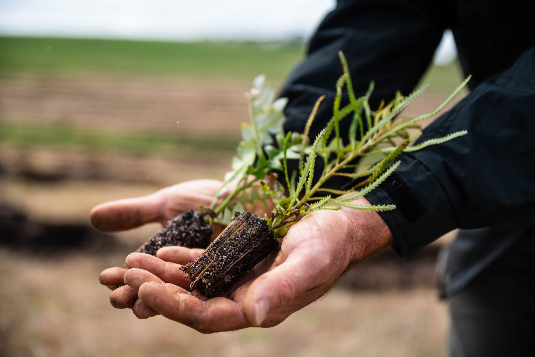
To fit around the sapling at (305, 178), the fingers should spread 0.10 meters.
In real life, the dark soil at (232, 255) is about 0.06 meters long.
